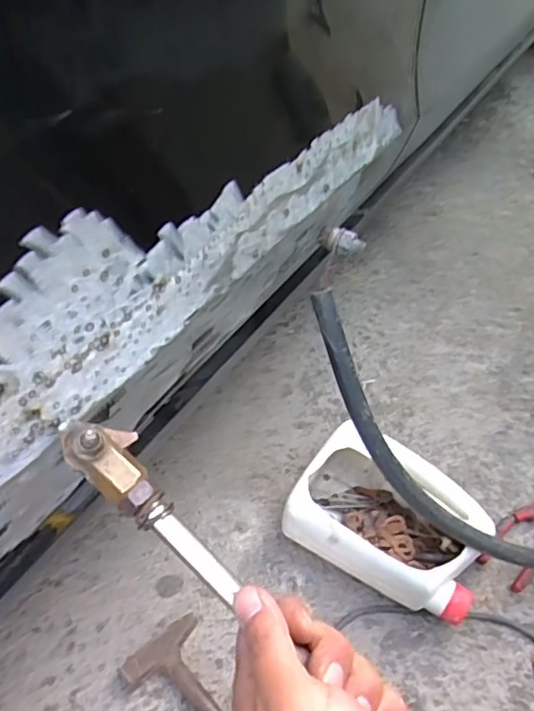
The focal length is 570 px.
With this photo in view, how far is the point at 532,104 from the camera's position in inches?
59.39

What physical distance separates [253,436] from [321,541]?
21.0 cm

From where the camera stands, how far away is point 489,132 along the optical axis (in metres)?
1.42

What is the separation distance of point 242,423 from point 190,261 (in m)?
0.50

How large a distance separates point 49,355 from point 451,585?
0.53m

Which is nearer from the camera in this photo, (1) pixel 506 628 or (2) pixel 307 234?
(2) pixel 307 234

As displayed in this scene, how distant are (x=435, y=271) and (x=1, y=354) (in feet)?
3.07

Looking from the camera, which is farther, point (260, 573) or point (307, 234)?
point (260, 573)

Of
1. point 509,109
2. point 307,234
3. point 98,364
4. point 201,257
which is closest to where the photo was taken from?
point 98,364

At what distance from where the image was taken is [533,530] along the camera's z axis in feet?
2.40

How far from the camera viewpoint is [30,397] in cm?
30.0

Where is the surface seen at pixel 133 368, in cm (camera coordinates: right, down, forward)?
(-8.4, 0.8, 35.7)

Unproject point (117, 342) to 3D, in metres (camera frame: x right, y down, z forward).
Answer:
(-0.089, -0.008, 0.341)

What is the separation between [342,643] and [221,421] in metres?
0.57

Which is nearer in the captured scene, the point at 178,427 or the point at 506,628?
the point at 506,628

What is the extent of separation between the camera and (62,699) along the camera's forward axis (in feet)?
2.01

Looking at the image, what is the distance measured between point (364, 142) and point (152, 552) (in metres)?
0.54

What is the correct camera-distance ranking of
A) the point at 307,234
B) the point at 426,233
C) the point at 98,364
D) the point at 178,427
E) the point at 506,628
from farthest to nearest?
the point at 426,233 > the point at 178,427 > the point at 506,628 > the point at 307,234 > the point at 98,364

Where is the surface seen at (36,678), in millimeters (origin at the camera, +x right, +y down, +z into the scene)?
(-252, 354, 627)

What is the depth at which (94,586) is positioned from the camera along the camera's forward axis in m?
0.69

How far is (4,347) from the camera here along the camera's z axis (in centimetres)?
27.8

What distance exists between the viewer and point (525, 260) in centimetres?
111.2

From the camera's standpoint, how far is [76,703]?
2.003 ft
